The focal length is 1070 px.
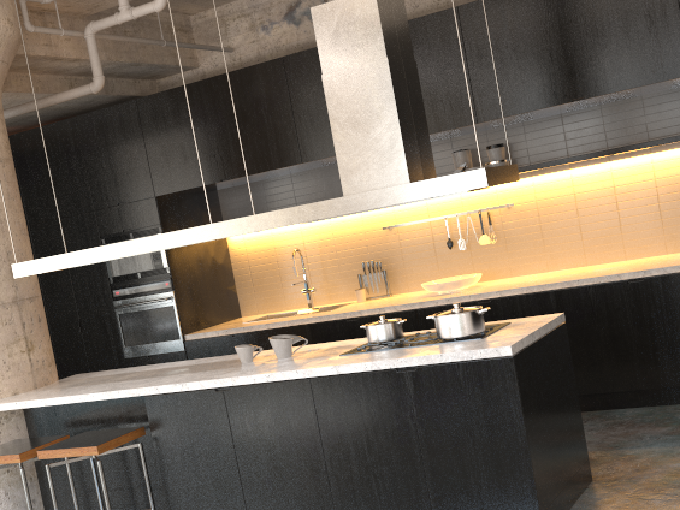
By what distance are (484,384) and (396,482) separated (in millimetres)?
714

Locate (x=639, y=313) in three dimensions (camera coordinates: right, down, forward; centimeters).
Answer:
(205, 41, 750)

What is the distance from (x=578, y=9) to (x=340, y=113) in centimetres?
263

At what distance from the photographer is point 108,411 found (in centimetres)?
654

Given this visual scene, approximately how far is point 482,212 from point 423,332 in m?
2.96

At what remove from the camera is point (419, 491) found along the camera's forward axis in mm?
5317

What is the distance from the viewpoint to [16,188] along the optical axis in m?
7.20

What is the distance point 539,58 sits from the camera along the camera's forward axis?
7.61 m

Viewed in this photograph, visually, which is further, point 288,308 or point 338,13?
point 288,308

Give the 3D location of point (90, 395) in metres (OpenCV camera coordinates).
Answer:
(-1.46, 0.82, 6.16)

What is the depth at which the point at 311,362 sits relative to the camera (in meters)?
5.75

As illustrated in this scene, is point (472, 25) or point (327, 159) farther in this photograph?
point (327, 159)

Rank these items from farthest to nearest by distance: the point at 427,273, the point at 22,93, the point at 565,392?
the point at 427,273
the point at 22,93
the point at 565,392

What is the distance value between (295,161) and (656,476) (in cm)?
389

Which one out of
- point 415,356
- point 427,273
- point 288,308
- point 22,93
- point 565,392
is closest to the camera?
point 415,356

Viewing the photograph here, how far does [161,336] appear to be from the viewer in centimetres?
926

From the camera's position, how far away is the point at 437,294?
340 inches

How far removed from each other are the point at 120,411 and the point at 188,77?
14.5ft

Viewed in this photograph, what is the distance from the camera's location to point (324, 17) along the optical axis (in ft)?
18.3

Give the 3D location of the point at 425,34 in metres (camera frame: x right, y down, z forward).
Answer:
(0.61, -1.60, 7.94)

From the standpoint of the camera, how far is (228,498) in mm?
5822

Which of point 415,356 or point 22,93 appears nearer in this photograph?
point 415,356

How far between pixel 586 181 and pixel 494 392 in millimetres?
3878
